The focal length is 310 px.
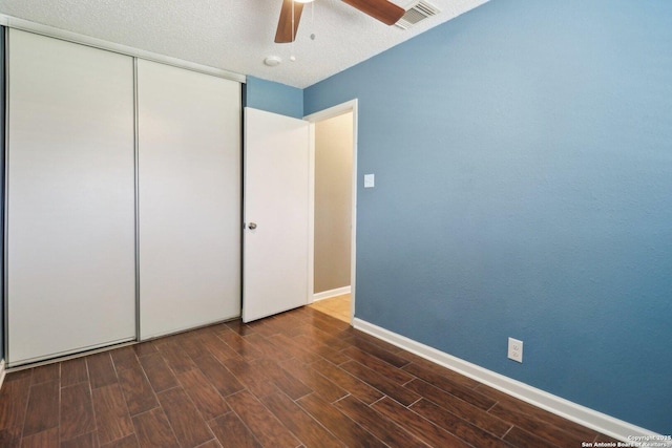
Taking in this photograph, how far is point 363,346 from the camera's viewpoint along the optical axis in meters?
2.57

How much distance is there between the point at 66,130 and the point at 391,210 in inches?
101

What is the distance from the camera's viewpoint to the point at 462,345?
2.16 meters

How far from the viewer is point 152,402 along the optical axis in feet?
6.01

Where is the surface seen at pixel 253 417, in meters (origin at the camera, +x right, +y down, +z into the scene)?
(-0.46, 1.07, 1.70)

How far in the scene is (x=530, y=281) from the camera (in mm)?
1837

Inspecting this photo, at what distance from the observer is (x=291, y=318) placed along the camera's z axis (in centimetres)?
318

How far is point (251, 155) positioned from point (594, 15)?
2606 millimetres

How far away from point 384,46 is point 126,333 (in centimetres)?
322

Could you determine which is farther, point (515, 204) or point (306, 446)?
point (515, 204)

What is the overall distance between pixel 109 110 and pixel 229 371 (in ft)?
7.32

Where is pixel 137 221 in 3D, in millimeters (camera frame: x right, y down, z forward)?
(-1675, -18, 2582)

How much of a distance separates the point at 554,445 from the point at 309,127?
10.5ft

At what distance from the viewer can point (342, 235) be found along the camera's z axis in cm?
397

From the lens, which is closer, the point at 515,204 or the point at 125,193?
the point at 515,204

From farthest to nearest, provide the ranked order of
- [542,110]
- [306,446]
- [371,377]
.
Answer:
1. [371,377]
2. [542,110]
3. [306,446]

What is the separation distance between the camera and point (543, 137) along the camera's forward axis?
177 centimetres

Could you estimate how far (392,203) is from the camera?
8.54 ft

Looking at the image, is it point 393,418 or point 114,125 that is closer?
point 393,418

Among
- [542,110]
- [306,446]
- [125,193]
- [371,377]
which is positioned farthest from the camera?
[125,193]

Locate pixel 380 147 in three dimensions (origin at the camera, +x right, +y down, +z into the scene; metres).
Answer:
(0.39, -0.67, 2.68)

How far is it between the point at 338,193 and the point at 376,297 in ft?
5.19

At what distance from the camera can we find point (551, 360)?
1.76 m
